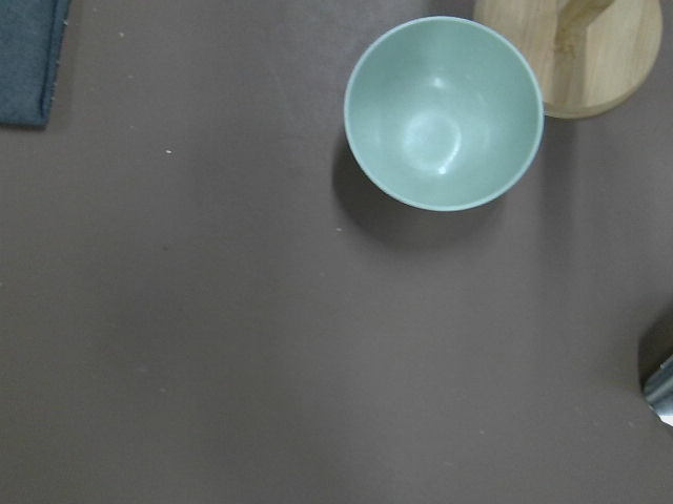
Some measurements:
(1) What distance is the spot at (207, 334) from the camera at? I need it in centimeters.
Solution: ~36.2 cm
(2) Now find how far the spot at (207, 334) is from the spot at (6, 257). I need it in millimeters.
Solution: ~162 mm
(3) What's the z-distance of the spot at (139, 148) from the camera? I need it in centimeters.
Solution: ~37.4 cm
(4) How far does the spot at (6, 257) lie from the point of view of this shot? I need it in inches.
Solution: ~14.3 in
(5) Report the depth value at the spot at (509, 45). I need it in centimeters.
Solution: ~33.3 cm
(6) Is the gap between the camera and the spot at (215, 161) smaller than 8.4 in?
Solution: no
